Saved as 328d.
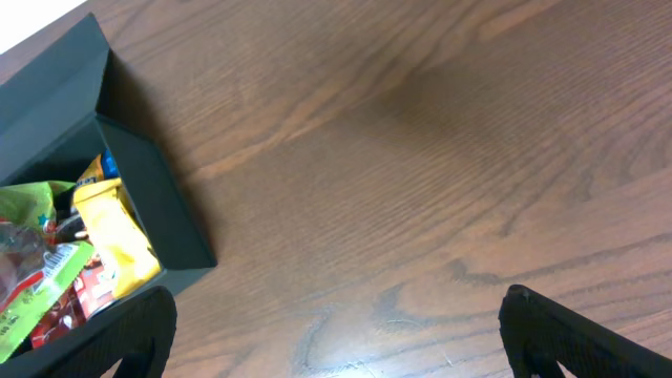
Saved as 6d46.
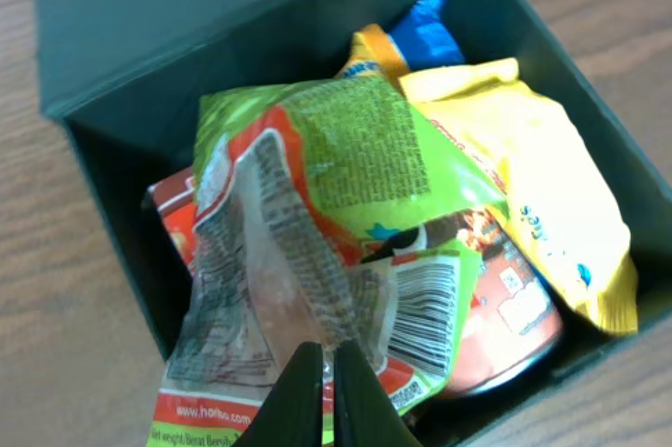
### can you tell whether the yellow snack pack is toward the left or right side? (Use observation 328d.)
left

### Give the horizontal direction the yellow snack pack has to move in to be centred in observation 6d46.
left

